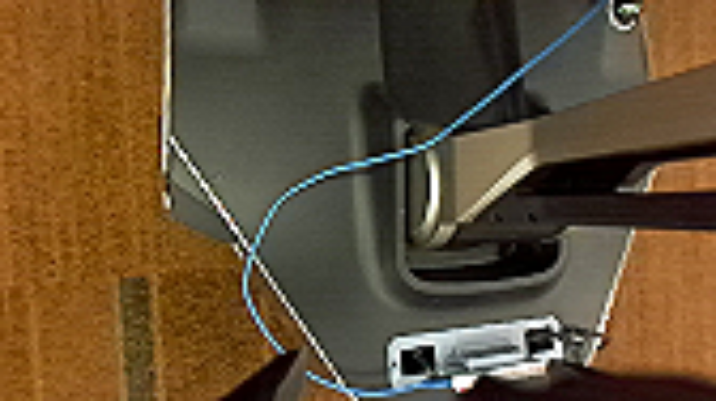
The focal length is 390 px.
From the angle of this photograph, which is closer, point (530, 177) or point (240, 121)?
point (530, 177)

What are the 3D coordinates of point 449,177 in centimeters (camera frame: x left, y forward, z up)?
(-7.8, 32.8, 2.0)

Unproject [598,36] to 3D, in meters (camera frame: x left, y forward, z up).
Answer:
(-0.333, 0.534, 0.228)

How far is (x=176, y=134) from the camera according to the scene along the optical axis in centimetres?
37.0

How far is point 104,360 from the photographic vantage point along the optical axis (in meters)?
0.624

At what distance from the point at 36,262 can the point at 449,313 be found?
624 mm

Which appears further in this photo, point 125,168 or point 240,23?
point 125,168

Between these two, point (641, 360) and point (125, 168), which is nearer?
point (125, 168)

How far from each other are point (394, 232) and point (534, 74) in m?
0.295

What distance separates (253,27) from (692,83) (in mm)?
368

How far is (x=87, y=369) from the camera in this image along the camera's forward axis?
61.8 cm

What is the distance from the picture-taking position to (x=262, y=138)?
15.25 inches

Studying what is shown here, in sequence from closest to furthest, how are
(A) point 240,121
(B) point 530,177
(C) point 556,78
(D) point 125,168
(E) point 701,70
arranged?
(E) point 701,70
(B) point 530,177
(A) point 240,121
(C) point 556,78
(D) point 125,168

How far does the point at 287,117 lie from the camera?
396 mm

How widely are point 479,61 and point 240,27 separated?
0.301 m

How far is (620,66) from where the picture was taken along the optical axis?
0.542 metres

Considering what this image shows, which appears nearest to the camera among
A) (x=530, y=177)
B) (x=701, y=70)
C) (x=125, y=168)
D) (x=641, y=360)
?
(x=701, y=70)

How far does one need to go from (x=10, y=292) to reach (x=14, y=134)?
0.792ft

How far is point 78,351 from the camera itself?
2.015 feet

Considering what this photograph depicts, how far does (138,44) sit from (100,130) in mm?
153

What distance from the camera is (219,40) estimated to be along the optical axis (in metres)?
0.393

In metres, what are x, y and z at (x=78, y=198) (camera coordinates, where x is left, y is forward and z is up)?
(0.443, 0.613, 0.004)

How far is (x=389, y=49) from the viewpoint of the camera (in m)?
0.475
